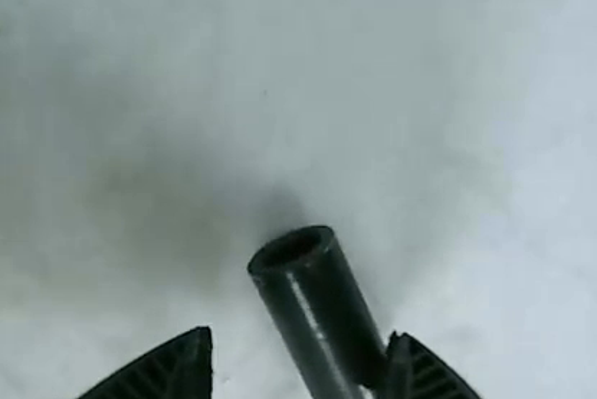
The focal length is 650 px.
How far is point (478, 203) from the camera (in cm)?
12.8
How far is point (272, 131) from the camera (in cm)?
11.9
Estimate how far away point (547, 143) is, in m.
0.126
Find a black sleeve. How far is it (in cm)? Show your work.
Pixel: (314, 311)
Edge pixels: (285, 342), (365, 302)
Apparent size = √((365 - 285)² + (342 - 302)²) = 89 px
True size ≈ 1.6 cm
Distance from the camera = focal length × true size / apparent size = 650 × 1.6 / 89 = 11.7 cm
